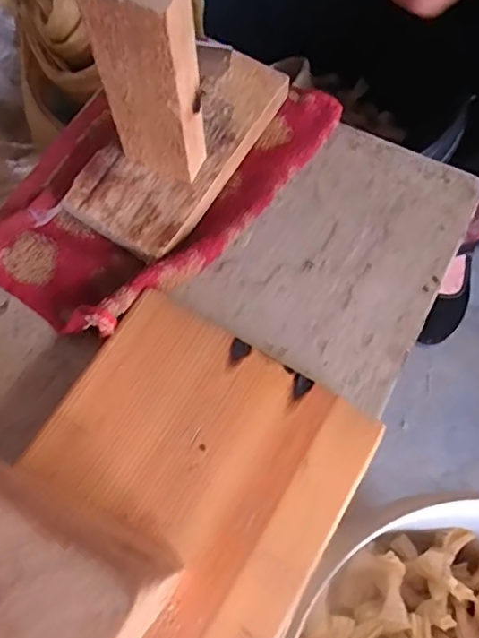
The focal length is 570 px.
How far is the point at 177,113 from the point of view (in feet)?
0.897

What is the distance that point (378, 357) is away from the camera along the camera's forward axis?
31.7cm

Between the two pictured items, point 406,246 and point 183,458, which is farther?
point 406,246

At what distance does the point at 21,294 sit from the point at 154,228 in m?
0.083

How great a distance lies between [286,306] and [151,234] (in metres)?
0.086

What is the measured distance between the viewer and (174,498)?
257 millimetres

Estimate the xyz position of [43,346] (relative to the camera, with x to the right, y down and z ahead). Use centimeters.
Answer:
(-10.8, 1.5, 30.8)

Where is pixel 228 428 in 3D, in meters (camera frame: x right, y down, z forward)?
(-0.005, 0.052, 0.271)

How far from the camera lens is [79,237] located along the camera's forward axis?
0.330 m

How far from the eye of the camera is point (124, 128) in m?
0.305

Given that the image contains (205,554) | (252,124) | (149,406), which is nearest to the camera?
(205,554)

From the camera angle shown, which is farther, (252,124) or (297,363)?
(252,124)

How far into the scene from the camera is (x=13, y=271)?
1.033ft

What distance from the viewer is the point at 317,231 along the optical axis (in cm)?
34.5

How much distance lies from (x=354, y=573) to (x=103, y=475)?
312 millimetres

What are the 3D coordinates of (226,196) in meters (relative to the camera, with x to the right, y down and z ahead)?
(-0.008, -0.074, 0.350)

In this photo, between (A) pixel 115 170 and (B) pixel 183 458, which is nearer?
(B) pixel 183 458

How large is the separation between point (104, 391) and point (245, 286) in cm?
10.4

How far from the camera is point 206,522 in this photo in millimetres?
253

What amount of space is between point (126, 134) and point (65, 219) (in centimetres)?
6.3

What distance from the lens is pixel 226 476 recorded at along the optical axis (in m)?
0.262

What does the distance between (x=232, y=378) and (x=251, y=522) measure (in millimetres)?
68

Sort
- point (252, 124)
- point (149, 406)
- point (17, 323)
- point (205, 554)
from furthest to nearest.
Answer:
point (252, 124) → point (17, 323) → point (149, 406) → point (205, 554)
